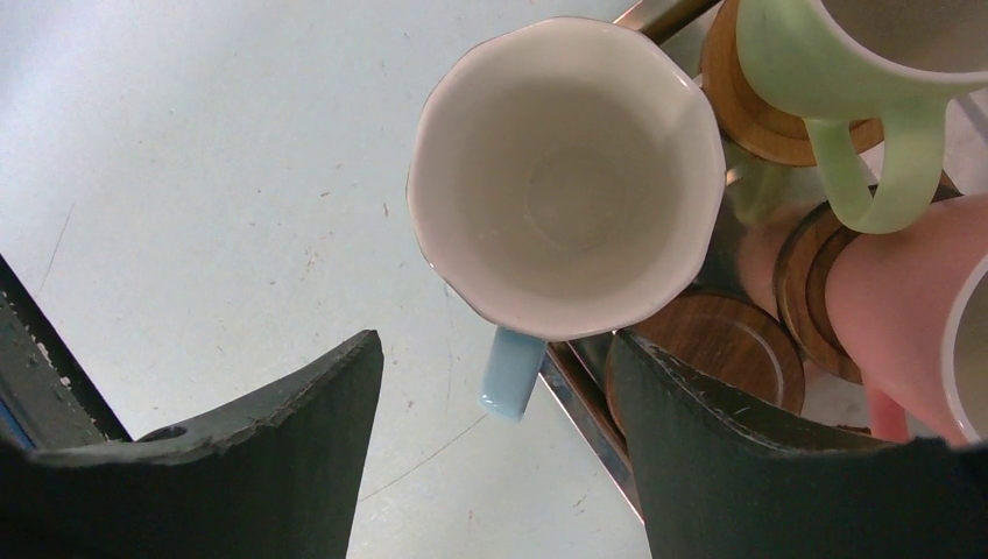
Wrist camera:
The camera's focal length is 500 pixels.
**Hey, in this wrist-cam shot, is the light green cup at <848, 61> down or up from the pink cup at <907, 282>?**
up

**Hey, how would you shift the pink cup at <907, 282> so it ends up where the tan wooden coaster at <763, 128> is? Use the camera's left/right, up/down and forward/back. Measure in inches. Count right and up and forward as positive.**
[-0.2, 2.6, 2.7]

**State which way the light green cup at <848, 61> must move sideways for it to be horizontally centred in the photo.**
left

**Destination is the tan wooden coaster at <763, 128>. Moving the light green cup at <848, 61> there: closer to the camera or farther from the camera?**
farther

